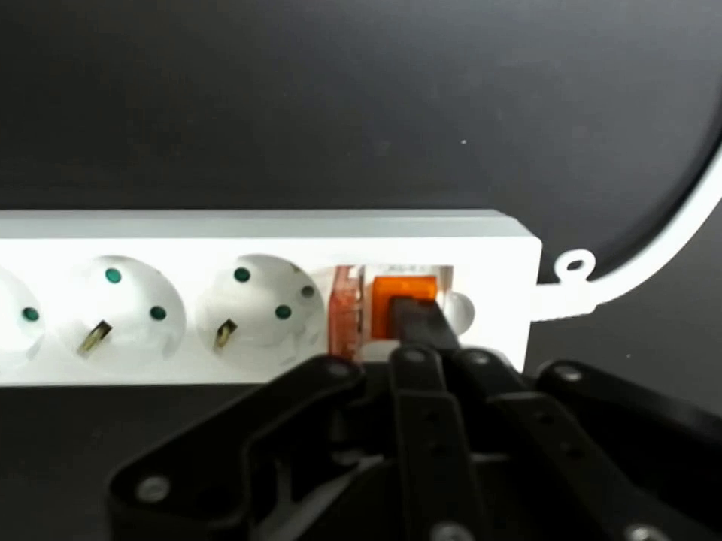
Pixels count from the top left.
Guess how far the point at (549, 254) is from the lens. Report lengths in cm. ~21 cm.
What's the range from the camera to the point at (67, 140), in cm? ~18 cm.
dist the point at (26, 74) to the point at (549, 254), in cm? ~19 cm.
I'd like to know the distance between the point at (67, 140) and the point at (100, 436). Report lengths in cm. ~12 cm.
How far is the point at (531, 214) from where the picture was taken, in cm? ~21 cm.
